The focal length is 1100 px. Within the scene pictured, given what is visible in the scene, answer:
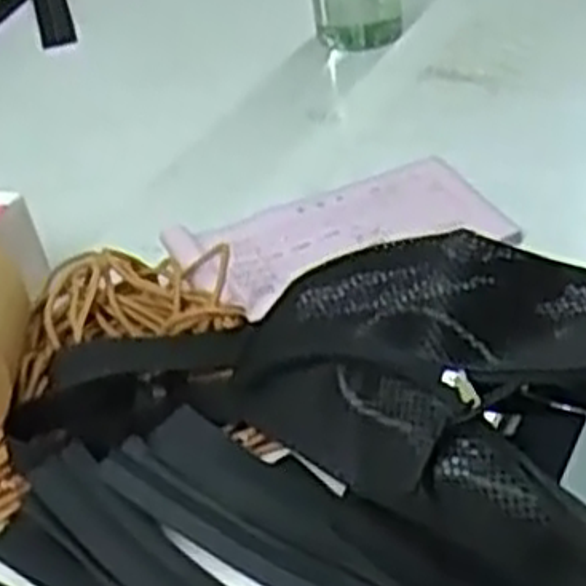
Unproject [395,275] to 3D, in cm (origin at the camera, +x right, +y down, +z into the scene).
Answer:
(5.2, -0.9, 55.6)

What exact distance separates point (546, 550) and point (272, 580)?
12.1 centimetres

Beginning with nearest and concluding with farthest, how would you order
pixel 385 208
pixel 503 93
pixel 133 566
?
pixel 133 566 → pixel 385 208 → pixel 503 93

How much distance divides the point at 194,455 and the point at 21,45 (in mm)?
564

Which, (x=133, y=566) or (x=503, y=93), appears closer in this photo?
(x=133, y=566)

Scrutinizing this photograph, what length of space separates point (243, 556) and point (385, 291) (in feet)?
0.50

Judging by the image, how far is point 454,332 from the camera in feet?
1.79

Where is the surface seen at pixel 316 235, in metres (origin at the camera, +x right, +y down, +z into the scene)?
(0.015, -0.035, 0.666)

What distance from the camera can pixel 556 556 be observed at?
1.410 ft

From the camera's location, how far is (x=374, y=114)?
2.730 ft

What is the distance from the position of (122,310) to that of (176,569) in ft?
0.55

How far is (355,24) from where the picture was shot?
0.89 meters

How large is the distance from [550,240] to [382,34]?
1.079 feet

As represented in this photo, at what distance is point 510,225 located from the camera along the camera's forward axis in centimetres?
65.2

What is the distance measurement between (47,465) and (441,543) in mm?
180

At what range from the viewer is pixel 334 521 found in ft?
1.62

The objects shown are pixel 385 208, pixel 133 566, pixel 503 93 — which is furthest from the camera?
pixel 503 93

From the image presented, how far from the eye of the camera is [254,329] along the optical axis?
0.58 meters

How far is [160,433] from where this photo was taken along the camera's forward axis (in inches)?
20.82

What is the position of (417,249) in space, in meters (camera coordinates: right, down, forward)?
(0.063, -0.022, 0.553)

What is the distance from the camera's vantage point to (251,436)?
542 mm
